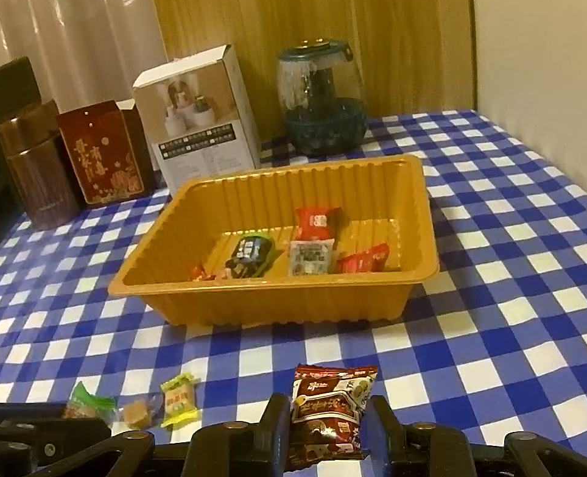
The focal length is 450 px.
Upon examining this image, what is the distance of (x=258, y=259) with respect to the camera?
17.66 inches

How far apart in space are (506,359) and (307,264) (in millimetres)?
192

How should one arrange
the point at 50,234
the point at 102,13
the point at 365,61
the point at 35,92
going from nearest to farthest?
the point at 50,234 < the point at 365,61 < the point at 35,92 < the point at 102,13

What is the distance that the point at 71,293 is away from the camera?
0.500 metres

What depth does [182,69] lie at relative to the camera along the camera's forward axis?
568 mm

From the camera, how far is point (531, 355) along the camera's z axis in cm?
29.8

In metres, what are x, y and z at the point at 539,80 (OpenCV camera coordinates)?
(0.327, -0.228, 0.532)

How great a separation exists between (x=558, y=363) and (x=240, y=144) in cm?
48.5

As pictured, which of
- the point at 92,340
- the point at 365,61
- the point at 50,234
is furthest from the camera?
the point at 365,61

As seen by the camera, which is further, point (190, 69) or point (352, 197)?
point (190, 69)

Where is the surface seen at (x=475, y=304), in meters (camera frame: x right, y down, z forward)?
(0.152, 0.053, 0.357)

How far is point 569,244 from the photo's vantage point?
39.5 cm

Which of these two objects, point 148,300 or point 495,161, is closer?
point 148,300

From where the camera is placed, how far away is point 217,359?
0.364 meters

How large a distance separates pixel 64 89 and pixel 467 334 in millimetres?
1637

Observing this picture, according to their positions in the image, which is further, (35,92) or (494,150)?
(35,92)

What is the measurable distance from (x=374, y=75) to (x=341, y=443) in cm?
69.7

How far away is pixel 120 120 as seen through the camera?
62.2 cm

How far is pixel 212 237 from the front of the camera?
53.1 cm

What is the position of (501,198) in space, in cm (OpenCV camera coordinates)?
(23.9, -5.1, 48.9)

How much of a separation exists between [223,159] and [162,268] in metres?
0.245

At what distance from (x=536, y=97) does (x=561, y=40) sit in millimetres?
112

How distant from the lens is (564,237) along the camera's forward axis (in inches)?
16.02
